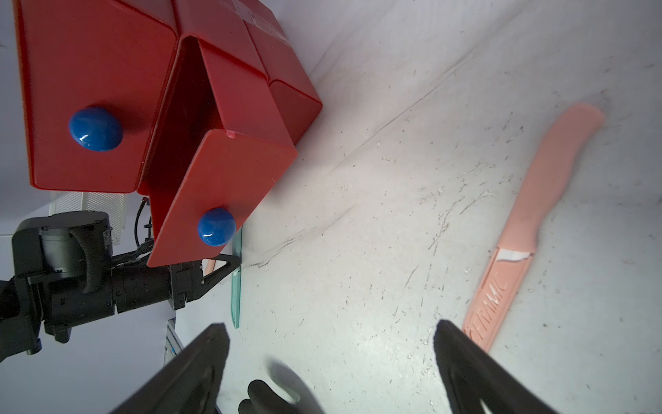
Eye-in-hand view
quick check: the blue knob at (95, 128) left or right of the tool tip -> left
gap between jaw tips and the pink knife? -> around 0.175m
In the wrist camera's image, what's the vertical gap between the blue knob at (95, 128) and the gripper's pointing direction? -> 0.056m up
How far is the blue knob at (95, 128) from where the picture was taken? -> around 0.174m
